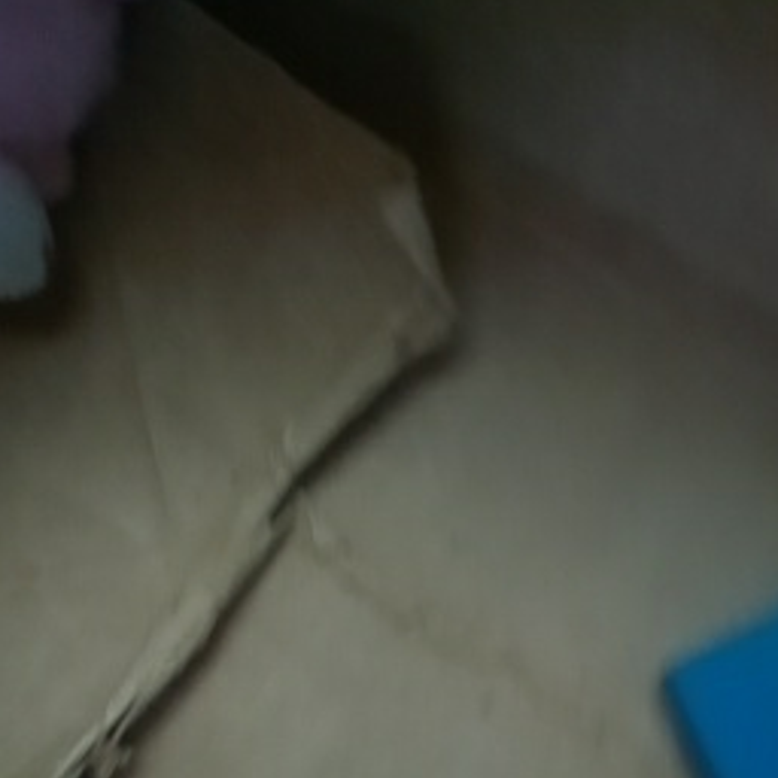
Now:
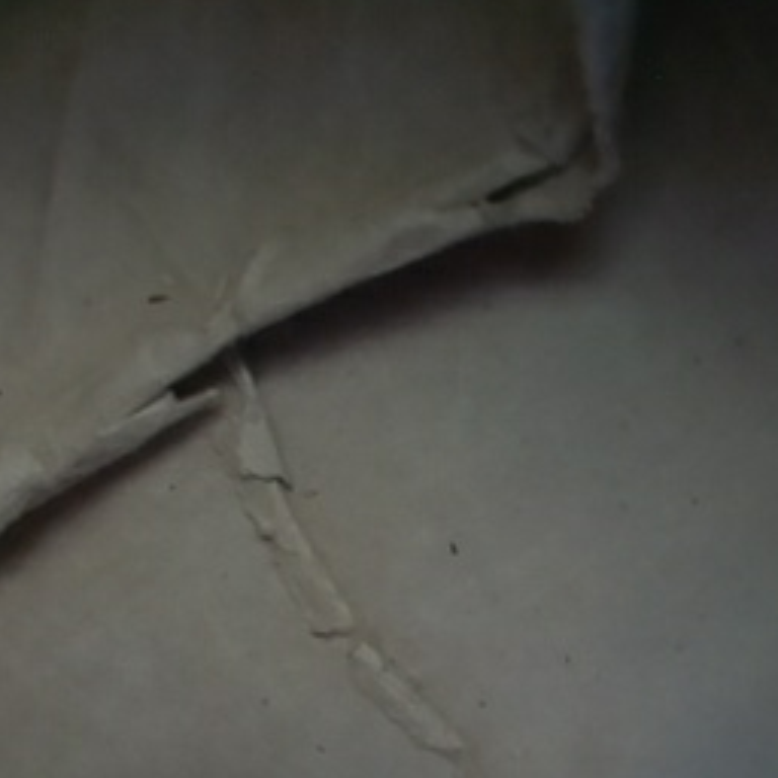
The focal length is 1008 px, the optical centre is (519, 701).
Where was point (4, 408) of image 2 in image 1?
[175, 573]
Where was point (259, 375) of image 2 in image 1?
[310, 494]
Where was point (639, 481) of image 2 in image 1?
[543, 463]
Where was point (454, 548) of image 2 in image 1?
[456, 545]
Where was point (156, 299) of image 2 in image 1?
[235, 478]
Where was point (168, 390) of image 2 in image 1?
[266, 524]
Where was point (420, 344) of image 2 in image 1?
[390, 441]
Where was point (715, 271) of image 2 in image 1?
[535, 330]
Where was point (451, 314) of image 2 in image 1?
[400, 417]
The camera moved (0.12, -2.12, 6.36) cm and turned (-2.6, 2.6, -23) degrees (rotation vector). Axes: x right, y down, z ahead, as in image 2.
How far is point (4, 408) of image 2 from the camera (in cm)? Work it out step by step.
In image 1: (175, 573)
Lens distortion: too large to triangulate
Estimated depth ~ 9.7 cm
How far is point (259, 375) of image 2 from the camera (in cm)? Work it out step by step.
In image 1: (310, 494)
Lens distortion: small
Corrected for the turn = (310, 494) rotated by (2.6, -2.6, 23) degrees = (369, 369)
Disparity in x = 369 - 259 = 110 px
Pixels from centre = 369 - 519 = -150 px
Depth = (focal length * move right - pixels from centre * move ahead) / disparity = (1008 * 0.12 - (-150) * 6.36) / 110 = (120.96 - (-954)) / 110 = 1074.96 / 110 = 9.8 cm
